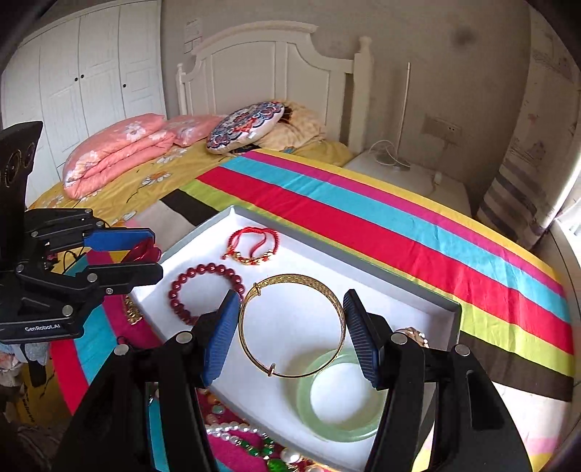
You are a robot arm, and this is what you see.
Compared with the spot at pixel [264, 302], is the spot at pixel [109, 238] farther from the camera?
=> no
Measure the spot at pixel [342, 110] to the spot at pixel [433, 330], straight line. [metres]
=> 1.017
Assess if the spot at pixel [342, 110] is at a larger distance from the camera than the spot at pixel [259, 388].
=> yes
